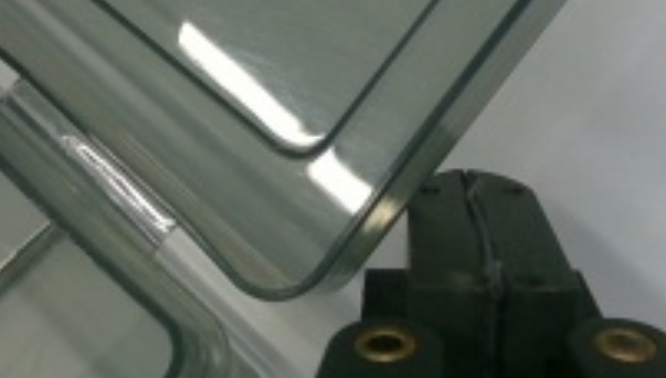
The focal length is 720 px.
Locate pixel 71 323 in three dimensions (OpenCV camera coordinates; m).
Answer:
(-0.042, 0.022, 0.121)

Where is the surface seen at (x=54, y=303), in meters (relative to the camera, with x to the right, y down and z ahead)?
(-0.045, 0.019, 0.122)

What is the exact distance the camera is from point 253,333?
0.098 metres

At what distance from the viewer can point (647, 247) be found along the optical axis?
0.111 m

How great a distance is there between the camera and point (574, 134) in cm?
12.1

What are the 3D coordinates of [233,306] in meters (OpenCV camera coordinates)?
(-0.013, 0.016, 0.100)

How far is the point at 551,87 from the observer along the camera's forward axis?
124mm

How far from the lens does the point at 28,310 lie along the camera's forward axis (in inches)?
4.84

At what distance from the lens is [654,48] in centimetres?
12.4

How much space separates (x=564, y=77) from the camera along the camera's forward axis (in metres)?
0.125

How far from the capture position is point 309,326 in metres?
0.100

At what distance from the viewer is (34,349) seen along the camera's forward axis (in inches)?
4.74
